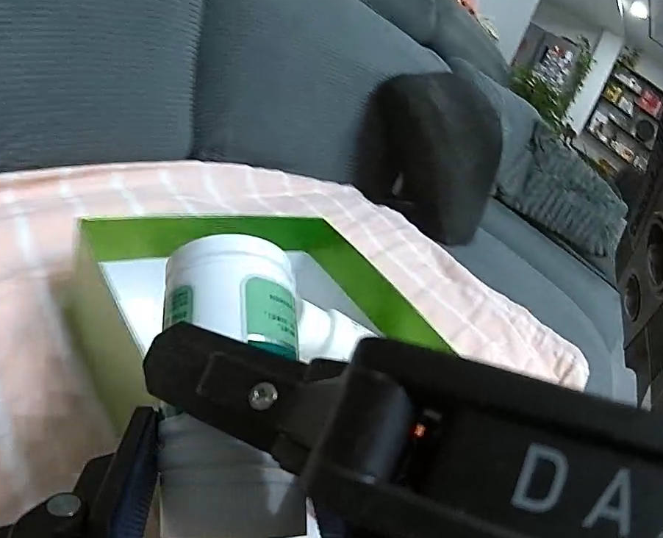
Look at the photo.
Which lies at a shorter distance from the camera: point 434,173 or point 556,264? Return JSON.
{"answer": "point 434,173"}
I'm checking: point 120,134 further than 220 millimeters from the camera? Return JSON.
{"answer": true}
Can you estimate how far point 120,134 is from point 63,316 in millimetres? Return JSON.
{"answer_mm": 218}
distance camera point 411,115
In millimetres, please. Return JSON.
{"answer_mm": 635}
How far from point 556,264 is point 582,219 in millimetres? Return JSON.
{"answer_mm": 295}
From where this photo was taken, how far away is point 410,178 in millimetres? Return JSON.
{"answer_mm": 680}
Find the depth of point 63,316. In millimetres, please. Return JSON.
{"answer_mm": 250}
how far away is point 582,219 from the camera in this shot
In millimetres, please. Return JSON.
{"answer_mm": 1205}
